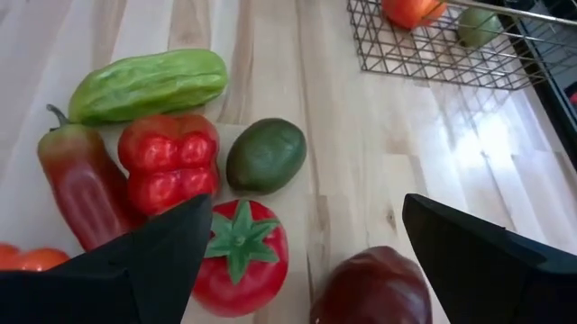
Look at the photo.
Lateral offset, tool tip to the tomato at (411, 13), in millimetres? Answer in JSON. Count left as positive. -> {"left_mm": -143}
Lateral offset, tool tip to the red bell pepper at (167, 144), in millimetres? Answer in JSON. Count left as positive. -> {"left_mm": 79}
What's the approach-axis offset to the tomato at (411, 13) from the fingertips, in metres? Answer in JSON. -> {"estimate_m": 0.305}
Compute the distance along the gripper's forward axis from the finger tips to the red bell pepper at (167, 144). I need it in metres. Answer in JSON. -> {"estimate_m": 0.062}
